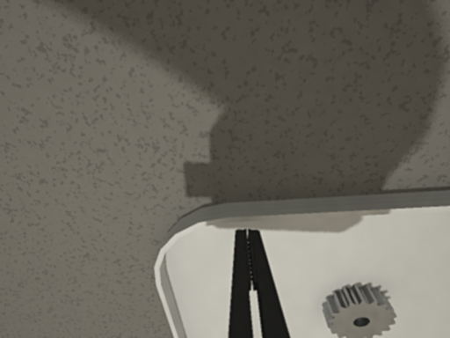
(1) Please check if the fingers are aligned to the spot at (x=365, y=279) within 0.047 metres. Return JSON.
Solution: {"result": false}
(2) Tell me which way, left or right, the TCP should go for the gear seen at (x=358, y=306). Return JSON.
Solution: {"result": "right"}
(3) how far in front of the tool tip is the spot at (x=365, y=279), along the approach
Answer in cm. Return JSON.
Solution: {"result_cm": 0.9}
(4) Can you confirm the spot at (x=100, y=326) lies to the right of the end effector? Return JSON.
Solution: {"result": false}
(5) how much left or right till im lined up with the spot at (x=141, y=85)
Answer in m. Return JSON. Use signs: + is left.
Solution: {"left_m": 0.053}
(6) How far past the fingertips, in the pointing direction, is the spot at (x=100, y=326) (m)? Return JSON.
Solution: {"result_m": 0.019}
